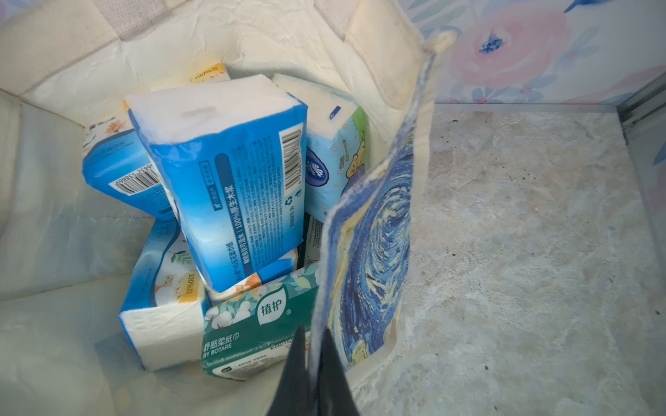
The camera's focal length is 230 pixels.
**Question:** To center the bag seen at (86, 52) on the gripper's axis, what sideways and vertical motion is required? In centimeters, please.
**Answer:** Left by 16.8 cm, up by 10.7 cm.

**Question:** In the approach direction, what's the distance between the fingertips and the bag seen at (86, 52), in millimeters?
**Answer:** 132 mm.

